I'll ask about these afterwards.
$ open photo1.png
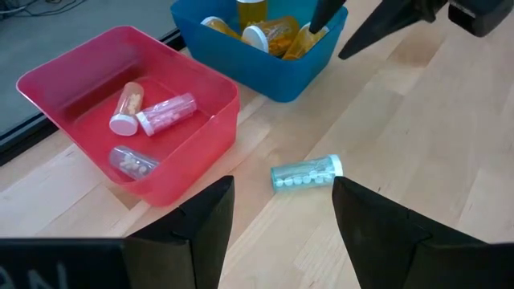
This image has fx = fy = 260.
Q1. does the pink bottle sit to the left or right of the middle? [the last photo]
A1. Left

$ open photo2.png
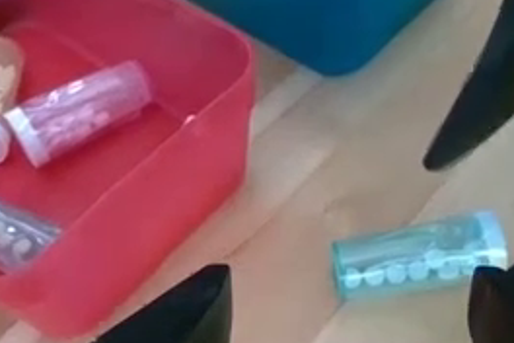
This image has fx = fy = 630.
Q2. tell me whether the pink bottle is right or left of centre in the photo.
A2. Left

